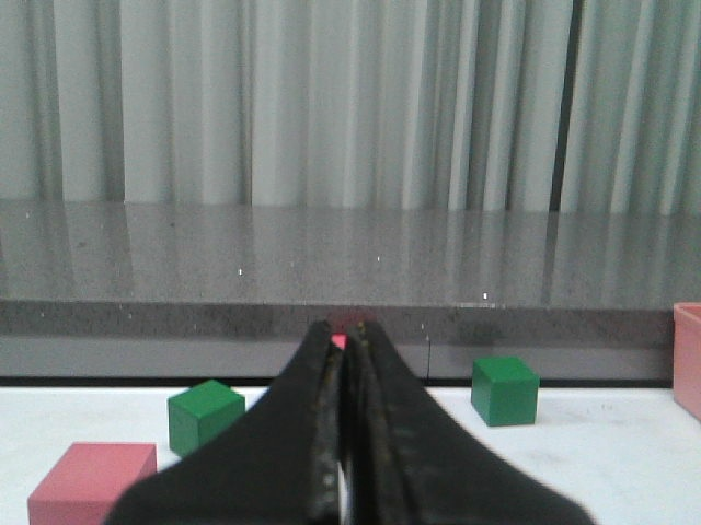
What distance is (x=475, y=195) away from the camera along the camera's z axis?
1243 millimetres

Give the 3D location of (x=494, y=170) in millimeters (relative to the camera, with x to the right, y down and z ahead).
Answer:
(321, -153, 1210)

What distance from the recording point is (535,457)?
1.578 feet

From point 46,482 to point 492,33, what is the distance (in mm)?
1132

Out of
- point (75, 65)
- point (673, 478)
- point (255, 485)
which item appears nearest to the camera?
point (255, 485)

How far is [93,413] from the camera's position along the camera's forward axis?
53.4 centimetres

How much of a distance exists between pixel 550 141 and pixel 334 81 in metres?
0.493

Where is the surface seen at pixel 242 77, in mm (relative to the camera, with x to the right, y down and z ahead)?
(-241, -357, 1195)

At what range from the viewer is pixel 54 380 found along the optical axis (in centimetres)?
59.6

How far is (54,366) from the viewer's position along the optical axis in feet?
1.943

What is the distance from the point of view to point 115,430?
1.665 ft

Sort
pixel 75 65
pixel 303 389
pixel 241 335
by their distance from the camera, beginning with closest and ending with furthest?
pixel 303 389 → pixel 241 335 → pixel 75 65

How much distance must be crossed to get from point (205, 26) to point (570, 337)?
94.0cm

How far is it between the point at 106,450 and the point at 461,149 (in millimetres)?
975

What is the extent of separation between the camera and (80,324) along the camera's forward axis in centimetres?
57.8

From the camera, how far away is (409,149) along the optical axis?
1183 millimetres

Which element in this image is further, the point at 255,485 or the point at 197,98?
the point at 197,98

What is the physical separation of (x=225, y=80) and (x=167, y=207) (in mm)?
304

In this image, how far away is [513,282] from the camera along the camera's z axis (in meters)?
0.673

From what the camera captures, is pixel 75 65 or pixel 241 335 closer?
pixel 241 335

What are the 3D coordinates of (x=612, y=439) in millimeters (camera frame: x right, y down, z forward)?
(247, 190, 511)

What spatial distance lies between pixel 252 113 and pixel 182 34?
0.696ft

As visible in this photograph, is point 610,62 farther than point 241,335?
Yes
